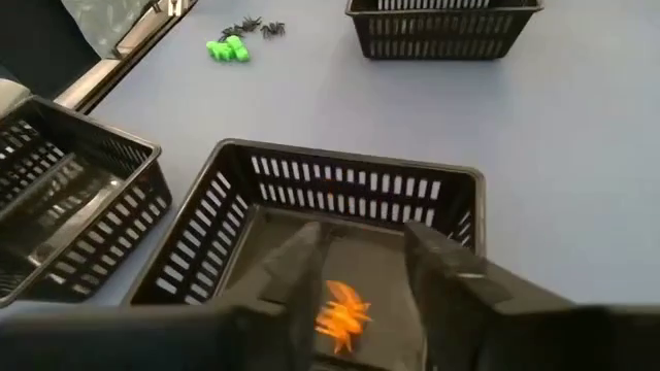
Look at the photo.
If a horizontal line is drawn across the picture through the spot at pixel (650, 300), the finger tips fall above it.
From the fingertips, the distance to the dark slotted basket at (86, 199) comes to 258 millimetres.
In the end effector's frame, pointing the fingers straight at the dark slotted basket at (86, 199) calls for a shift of 205 millimetres to the left and 48 millimetres down.
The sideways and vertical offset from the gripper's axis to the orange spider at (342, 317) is 3 millimetres to the left and 75 millimetres down.
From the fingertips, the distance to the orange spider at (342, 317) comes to 89 millimetres.
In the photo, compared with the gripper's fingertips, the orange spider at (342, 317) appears lower.
